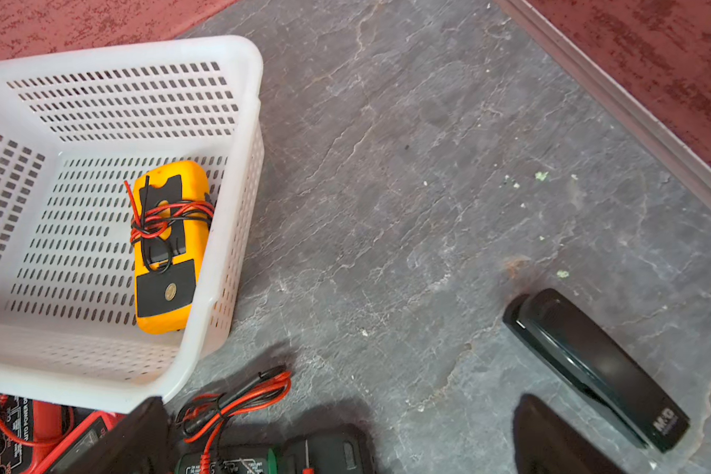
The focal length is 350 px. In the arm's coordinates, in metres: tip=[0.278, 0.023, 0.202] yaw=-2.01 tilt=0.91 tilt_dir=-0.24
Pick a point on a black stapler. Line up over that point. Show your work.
Black stapler: pixel (596, 367)
Spot straight below the gripper: (399, 401)
Error right in the picture ≈ 0.121 m
Error up in the picture ≈ 0.019 m
Picture right, in the arm's axes = (cos(yaw), sin(yaw)) = (cos(-2.01), sin(-2.01)) = (-0.425, -0.905)
Picture up, in the arm's axes = (-sin(yaw), cos(yaw)) = (0.905, -0.425)
Move = error right × picture right + error up × picture up = 0.121 × (-0.425, -0.905) + 0.019 × (0.905, -0.425) = (-0.034, -0.118) m
New position = tip + move = (0.278, 0.023) + (-0.034, -0.118) = (0.244, -0.095) m
Distance to move = √((-0.034)² + (-0.118)²) = 0.123 m
Already lined up (within 0.02 m)? 0.123 ≥ 0.02, so no
